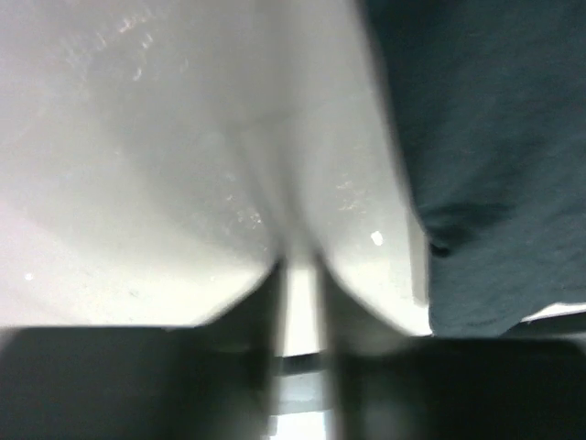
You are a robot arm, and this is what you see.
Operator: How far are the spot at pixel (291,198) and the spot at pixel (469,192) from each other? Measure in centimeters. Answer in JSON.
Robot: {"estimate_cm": 5.4}
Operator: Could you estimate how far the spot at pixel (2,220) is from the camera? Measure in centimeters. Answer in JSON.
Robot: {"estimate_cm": 11.7}
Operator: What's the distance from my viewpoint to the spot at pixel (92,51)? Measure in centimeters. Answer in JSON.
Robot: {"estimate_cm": 7.6}
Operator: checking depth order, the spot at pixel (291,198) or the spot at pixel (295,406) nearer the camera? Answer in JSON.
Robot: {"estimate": "spot at pixel (291,198)"}
